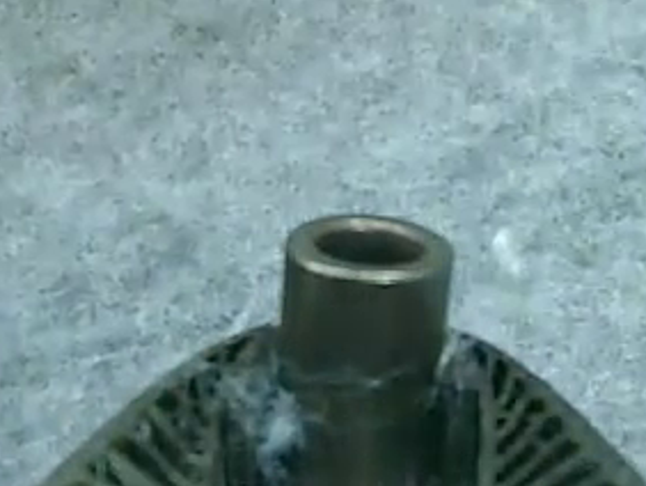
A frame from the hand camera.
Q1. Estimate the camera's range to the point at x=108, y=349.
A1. 8.2 in.

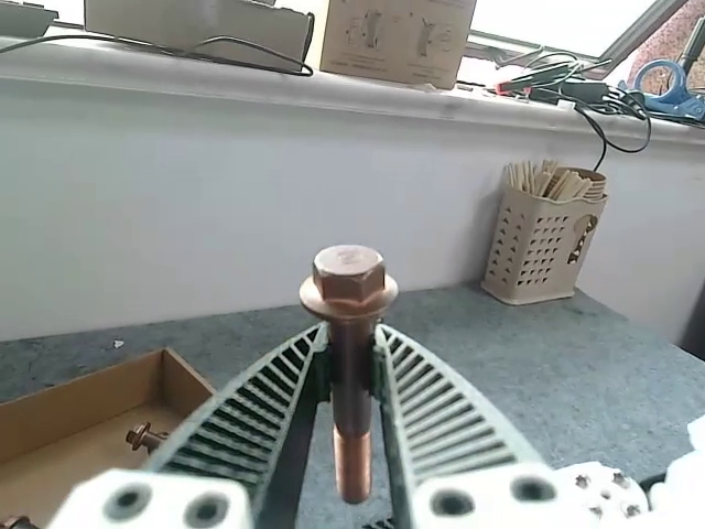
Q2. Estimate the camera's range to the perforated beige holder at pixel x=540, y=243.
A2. 27.2 in.

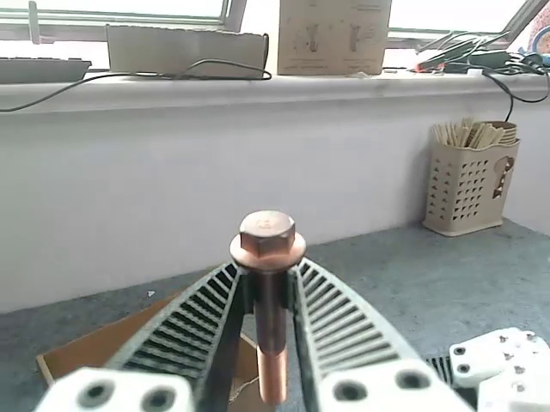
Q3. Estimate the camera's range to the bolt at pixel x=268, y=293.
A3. 4.8 in.

